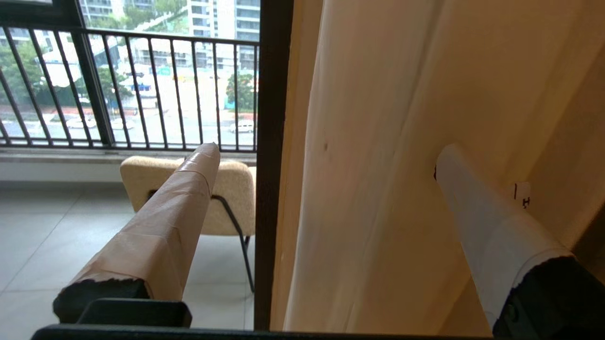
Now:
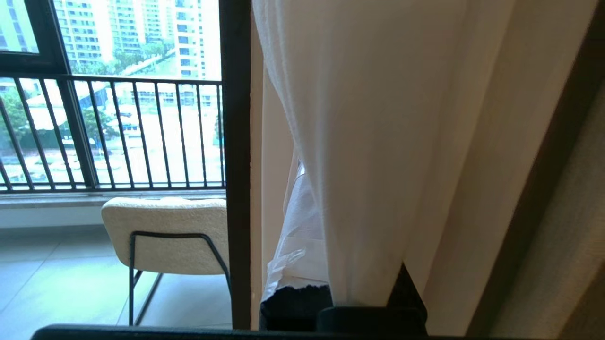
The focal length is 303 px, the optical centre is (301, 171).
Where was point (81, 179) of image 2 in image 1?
[98, 137]
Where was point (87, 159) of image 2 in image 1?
[103, 117]
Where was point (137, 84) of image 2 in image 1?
[152, 40]
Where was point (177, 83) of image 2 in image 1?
[192, 41]
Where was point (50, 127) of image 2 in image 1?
[65, 84]
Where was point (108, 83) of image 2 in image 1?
[123, 39]
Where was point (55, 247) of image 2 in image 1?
[74, 202]
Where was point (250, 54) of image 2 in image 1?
[292, 1]
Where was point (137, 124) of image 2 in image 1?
[151, 85]
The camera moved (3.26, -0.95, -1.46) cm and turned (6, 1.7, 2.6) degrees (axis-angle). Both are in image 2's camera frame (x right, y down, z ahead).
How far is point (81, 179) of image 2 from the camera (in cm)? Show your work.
Match in image 1: (98, 137)
Lens distortion: small
Without the rotation = (98, 137) rotated by (-6, -1.7, -2.6) degrees = (85, 178)
Parallax in x = 85 − 81 = 4 px, too small to triangulate
Depth ≈ 200.4 cm
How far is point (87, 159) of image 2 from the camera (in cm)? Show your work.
Match in image 1: (103, 117)
Lens distortion: small
Without the rotation = (103, 117) rotated by (-6, -1.7, -2.6) degrees = (91, 158)
Parallax in x = 91 − 87 = 4 px, too small to triangulate
Depth ≈ 193.7 cm
